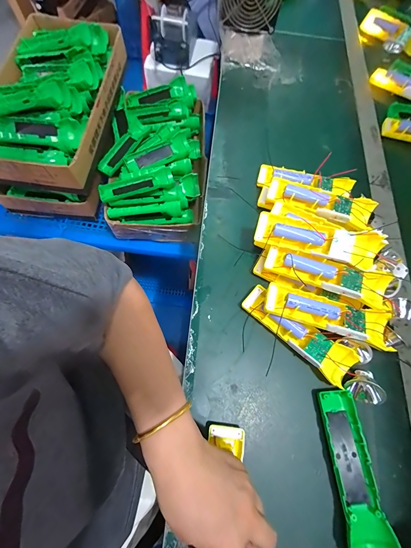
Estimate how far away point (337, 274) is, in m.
0.327
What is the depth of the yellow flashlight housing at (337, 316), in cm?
32.8
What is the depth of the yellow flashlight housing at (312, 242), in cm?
34.3
